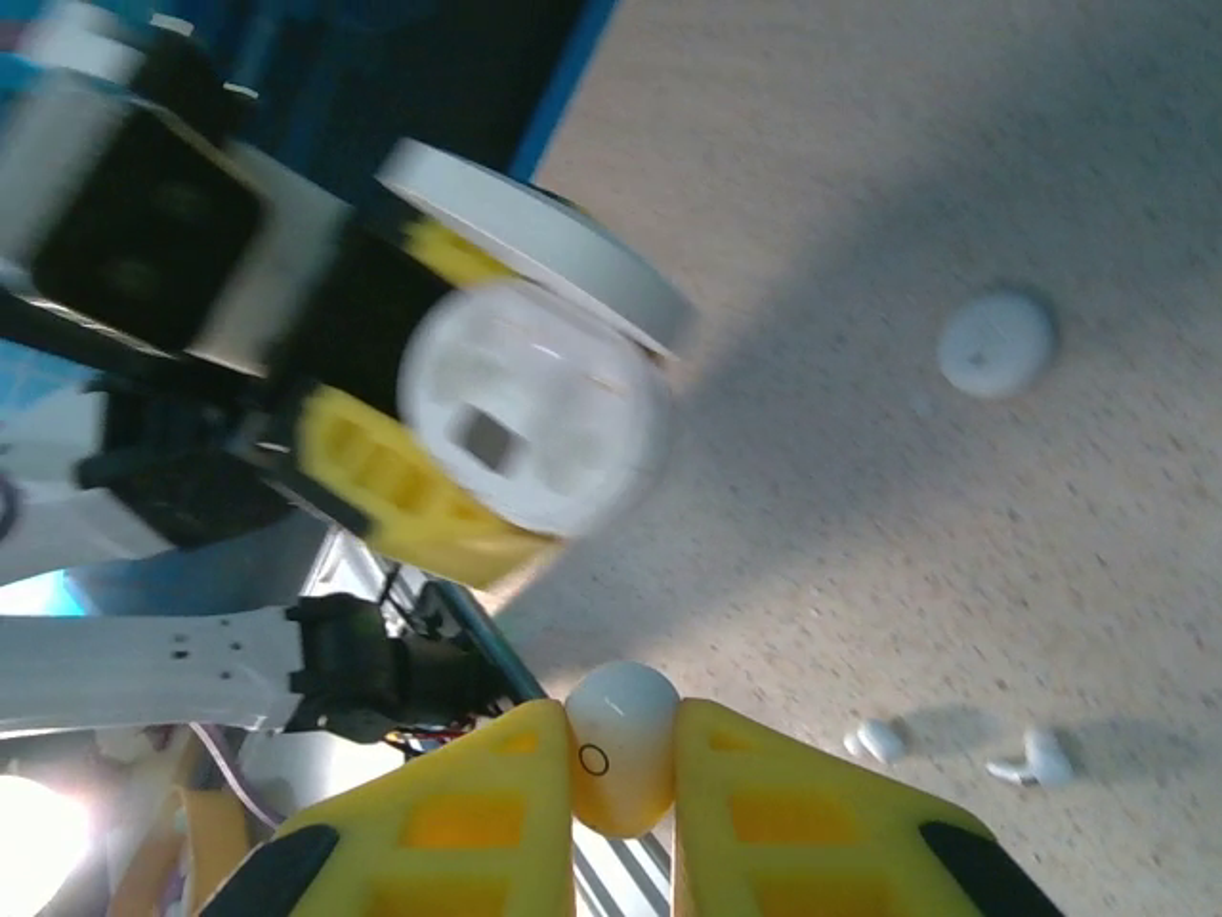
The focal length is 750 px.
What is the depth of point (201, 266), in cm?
15.6
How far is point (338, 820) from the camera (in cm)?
6.4
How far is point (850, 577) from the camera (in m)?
0.381
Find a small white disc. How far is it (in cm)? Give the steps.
Location: (999, 342)
Edge pixels: (996, 293), (996, 398)
Size in pixels = 398 − 293 = 105 px
True size ≈ 4.9 cm
Depth = focal length × true size ÷ size in pixels = 750 × 4.9 ÷ 105 = 35.0 cm
